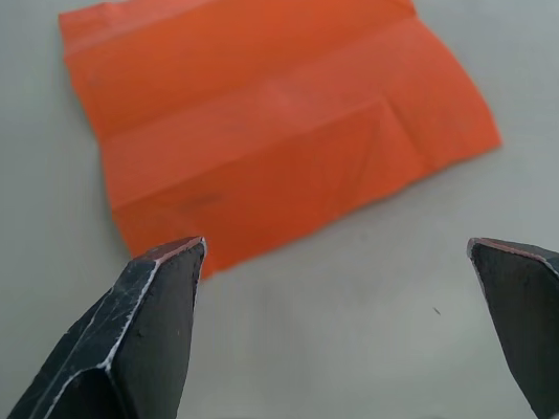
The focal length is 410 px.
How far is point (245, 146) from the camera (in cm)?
16.1
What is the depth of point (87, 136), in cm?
17.0
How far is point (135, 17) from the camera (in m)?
0.187
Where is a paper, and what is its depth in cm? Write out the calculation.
Position in the image: (316, 113)
Edge pixels: (101, 158), (428, 29)
Size in the image = √((428 − 101)² + (158 − 29)²) = 352 px
Real size ≈ 15.2 cm
Depth = focal length × real size ÷ size in the image = 410 × 15.2 ÷ 352 = 17.7 cm
